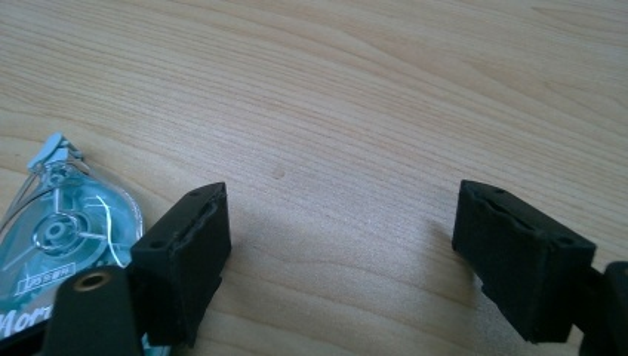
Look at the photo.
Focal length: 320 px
deeper object, the spot at pixel (x=73, y=82) vs the spot at pixel (x=234, y=251) ... The spot at pixel (x=73, y=82).
the spot at pixel (x=259, y=195) depth value ... 114 mm.
camera-to-spot at pixel (x=390, y=269) distance ... 102 mm.
depth to the spot at pixel (x=338, y=137) ... 127 mm.
the spot at pixel (x=310, y=39) camera distance ... 155 mm.
